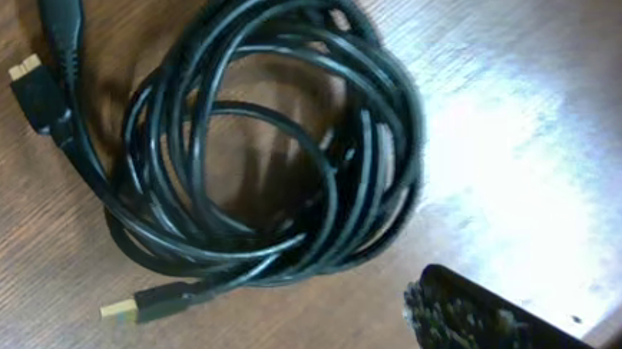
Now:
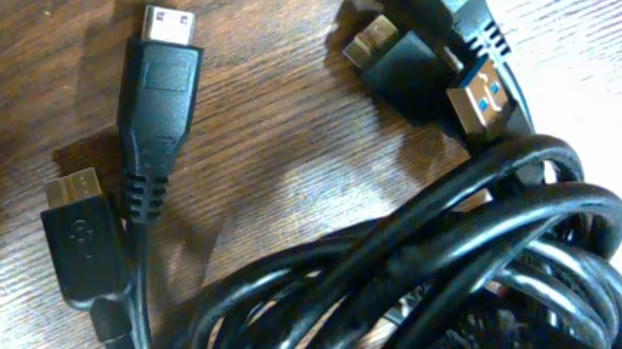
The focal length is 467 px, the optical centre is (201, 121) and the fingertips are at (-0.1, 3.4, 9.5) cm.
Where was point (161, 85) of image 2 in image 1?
out of view
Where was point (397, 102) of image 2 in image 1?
out of view
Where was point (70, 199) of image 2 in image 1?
[26, 72]
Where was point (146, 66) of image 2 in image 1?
out of view
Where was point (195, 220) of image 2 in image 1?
[112, 76]
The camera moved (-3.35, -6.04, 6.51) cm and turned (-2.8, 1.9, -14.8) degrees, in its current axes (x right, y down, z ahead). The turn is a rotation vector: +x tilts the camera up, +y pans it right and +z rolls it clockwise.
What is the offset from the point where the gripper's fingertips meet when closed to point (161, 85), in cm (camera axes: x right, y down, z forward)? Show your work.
Match in image 1: out of view, so can't triangulate
Depth ≈ 9.4 cm
Right of the camera = (x − centre x) × depth / focal length = (161 − 201) × 9.4 / 467 = -0.8 cm
Down from the camera = (y − centre y) × depth / focal length = (85 − 121) × 9.4 / 467 = -0.7 cm
Offset = (right, down, depth) − fingertips = (-0.8, -0.7, 9.4) − (-0.1, 3.4, 9.5) = (-0.7, -4.1, -0.1) cm
Is that point where the fingertips would close? no
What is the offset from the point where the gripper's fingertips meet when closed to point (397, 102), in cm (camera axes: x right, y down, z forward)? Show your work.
Match in image 1: out of view, so can't triangulate
Depth ≈ 10.6 cm
Right of the camera = (x − centre x) × depth / focal length = (397 − 201) × 10.6 / 467 = 4.4 cm
Down from the camera = (y − centre y) × depth / focal length = (102 − 121) × 10.6 / 467 = -0.4 cm
Offset = (right, down, depth) − fingertips = (4.4, -0.4, 10.6) − (-0.1, 3.4, 9.5) = (4.5, -3.8, 1.1) cm
Is that point where the fingertips would close? no
